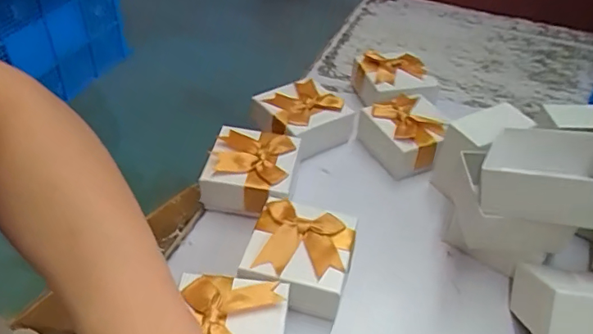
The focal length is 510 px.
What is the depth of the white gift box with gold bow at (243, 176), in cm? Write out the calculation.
Edges: (205, 165), (292, 180)
Actual size ≈ 7.3 cm
Apparent size = √((292 − 205)² + (180 − 165)²) = 88 px
Depth = focal length × actual size ÷ apparent size = 510 × 7.3 ÷ 88 = 42.3 cm
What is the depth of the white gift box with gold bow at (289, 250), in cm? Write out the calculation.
Edges: (248, 242), (348, 269)
Actual size ≈ 7.3 cm
Apparent size = √((348 − 248)² + (269 − 242)²) = 104 px
Depth = focal length × actual size ÷ apparent size = 510 × 7.3 ÷ 104 = 35.8 cm
